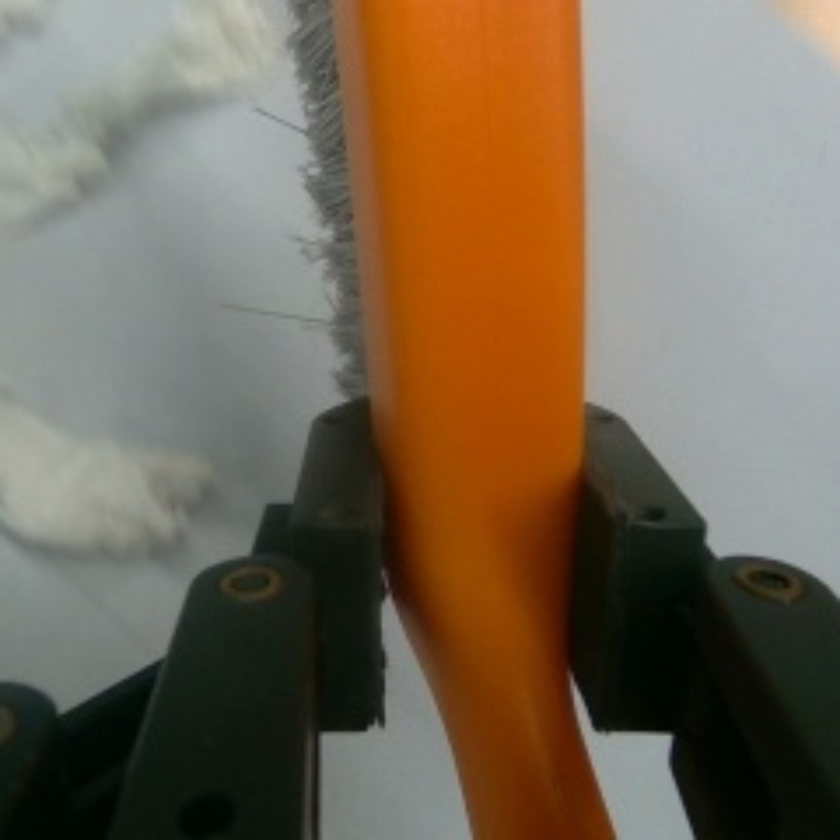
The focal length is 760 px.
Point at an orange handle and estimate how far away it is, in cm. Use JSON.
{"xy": [460, 68], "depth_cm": 7.1}
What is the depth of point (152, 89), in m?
0.213
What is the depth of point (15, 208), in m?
0.195
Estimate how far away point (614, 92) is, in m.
0.249
